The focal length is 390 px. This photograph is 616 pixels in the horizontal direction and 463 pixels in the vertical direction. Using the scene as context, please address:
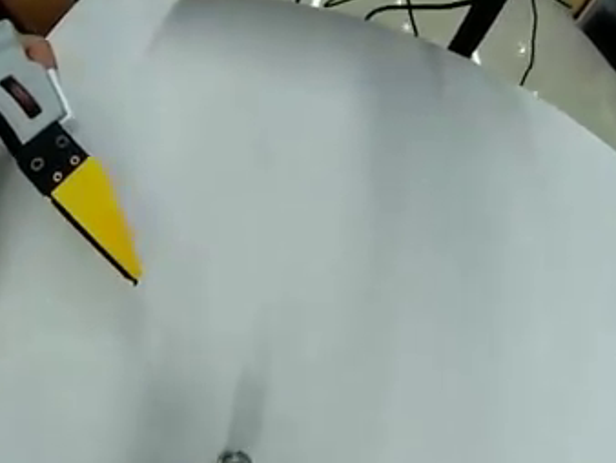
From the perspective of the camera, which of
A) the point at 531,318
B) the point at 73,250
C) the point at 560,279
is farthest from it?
the point at 560,279

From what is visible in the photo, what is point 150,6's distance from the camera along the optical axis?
29.9 cm

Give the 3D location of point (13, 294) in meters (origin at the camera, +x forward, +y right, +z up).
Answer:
(0.163, -0.158, -0.028)

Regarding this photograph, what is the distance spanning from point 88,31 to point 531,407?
1.462ft

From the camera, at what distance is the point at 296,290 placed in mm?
200

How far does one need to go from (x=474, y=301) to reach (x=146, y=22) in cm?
33.3

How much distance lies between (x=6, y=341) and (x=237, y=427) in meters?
0.132

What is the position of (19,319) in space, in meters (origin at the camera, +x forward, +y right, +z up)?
(0.158, -0.151, -0.041)

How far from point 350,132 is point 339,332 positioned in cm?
13.8

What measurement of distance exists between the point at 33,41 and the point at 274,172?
6.06 inches

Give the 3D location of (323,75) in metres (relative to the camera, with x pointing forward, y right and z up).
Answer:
(0.285, 0.016, 0.122)

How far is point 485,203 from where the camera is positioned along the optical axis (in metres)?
0.265

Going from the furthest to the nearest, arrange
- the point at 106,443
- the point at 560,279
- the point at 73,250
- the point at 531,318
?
the point at 560,279 → the point at 531,318 → the point at 73,250 → the point at 106,443

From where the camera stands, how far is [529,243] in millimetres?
261

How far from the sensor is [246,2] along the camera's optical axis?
321 millimetres

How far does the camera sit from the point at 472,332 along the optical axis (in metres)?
0.215

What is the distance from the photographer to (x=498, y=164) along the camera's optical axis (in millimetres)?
289

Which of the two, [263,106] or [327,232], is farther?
[263,106]

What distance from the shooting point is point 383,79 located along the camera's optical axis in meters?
0.300

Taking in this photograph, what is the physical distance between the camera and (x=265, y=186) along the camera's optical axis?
225mm

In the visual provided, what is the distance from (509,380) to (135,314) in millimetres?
224

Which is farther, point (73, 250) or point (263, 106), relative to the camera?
point (263, 106)

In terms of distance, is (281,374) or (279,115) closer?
(281,374)
